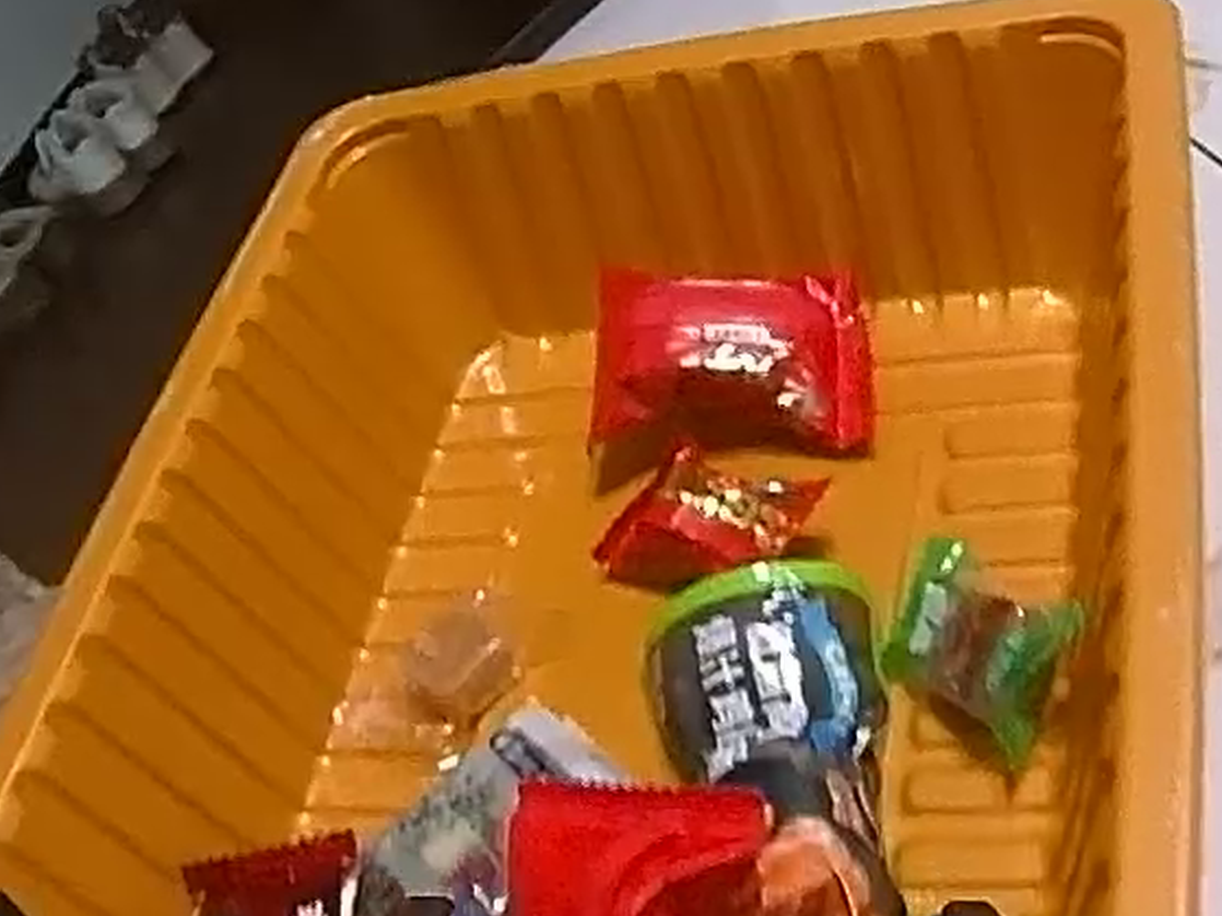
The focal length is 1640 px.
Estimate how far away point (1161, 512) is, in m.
0.242
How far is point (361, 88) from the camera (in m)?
2.237
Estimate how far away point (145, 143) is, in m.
2.275
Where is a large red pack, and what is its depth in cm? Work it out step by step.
Pixel: (735, 359)
Endpoints: (594, 358), (874, 363)
Size in the image = √((874 − 594)² + (363 − 358)²) = 280 px
Real size ≈ 6.3 cm
Depth = focal length × real size / size in the image = 1640 × 6.3 / 280 = 36.9 cm
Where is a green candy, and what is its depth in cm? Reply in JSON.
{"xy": [976, 654], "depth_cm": 29.2}
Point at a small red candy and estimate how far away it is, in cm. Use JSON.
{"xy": [713, 512], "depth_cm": 33.6}
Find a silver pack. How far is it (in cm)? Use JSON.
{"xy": [462, 818], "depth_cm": 29.7}
